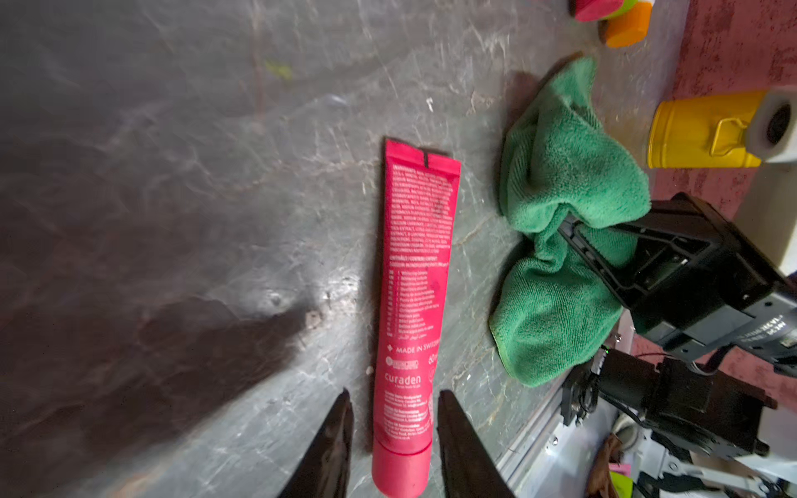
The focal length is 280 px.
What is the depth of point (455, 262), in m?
0.165
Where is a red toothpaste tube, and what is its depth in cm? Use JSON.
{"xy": [421, 187], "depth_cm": 12.3}
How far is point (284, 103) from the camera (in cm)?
9.1
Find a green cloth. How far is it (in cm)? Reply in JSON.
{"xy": [568, 168], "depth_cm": 14.8}
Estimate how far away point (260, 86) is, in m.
0.086
